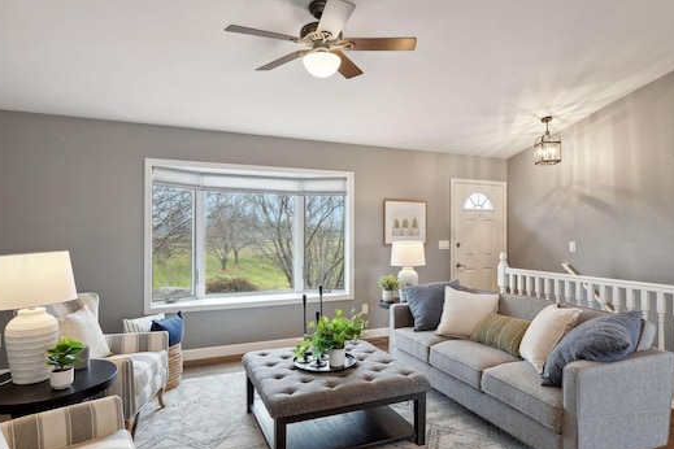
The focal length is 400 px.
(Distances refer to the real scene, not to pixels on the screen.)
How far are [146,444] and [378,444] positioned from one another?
151 centimetres

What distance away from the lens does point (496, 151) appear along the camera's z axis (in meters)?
5.60

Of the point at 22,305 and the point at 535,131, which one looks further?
the point at 535,131

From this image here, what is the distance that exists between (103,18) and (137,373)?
2317mm

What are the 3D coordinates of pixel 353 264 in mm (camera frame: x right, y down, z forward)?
(220, 498, 5016)

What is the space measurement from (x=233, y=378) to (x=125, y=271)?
59.2 inches

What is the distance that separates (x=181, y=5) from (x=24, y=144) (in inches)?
90.7

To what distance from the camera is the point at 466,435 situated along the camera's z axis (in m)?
2.64

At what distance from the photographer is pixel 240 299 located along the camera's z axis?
4.72m

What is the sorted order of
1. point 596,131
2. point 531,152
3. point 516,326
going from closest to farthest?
point 516,326 → point 596,131 → point 531,152

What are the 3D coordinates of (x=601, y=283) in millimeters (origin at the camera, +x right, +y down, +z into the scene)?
(2464, 550, 3614)

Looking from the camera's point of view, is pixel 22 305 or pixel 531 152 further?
pixel 531 152

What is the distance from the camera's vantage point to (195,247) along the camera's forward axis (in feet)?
15.2

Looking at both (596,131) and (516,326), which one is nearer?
(516,326)

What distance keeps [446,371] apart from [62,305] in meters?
2.92

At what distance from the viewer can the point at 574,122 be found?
191 inches

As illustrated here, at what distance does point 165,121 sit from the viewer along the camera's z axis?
416 centimetres

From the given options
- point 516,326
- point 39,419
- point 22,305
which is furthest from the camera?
point 516,326

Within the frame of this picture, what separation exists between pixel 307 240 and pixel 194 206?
1.39 meters

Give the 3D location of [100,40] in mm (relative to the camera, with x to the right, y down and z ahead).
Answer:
(-1633, -1273, 2914)

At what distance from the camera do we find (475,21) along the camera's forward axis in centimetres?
296

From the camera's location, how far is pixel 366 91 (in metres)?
3.82

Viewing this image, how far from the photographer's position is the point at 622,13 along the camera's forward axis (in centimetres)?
303
